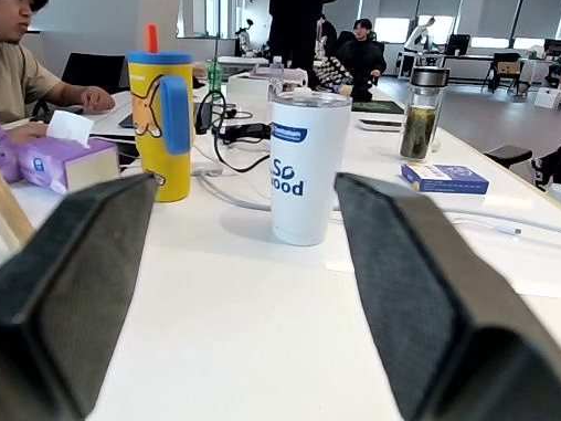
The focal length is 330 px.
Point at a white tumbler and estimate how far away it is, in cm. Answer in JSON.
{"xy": [308, 168], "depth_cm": 34.9}
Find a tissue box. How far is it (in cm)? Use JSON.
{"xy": [60, 161], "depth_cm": 47.7}
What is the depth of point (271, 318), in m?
0.288
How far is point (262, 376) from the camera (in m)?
0.239
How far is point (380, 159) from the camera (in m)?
0.689
